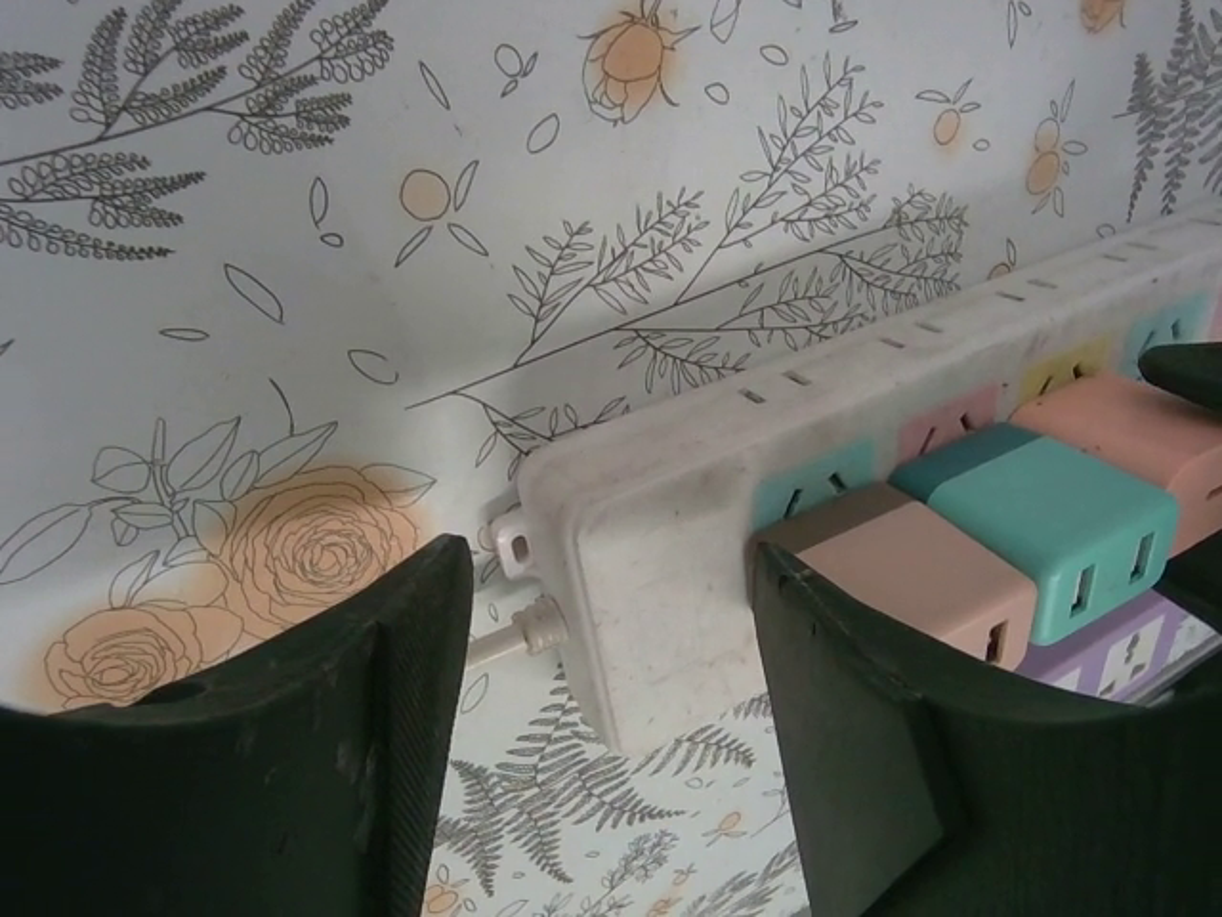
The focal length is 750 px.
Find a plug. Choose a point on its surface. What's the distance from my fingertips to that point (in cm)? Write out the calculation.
Where the fingertips would meet: at (610, 554), depth: about 14.9 cm
Plug: at (1089, 530), depth: about 15.0 cm
Forward = object depth - fingertip depth = 15.0 - 14.9 = 0.1 cm
Right of the fingertips: about 9.7 cm
Down from the fingertips: about -0.5 cm
Total distance = sqrt(forward^2 + right^2 + down^2) = sqrt(0.1^2 + 9.7^2 + (-0.5)^2) = 9.7 cm
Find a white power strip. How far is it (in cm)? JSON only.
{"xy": [642, 507], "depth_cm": 15.1}
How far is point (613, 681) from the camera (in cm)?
16.7
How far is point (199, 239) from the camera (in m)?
0.125
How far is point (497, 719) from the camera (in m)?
0.199
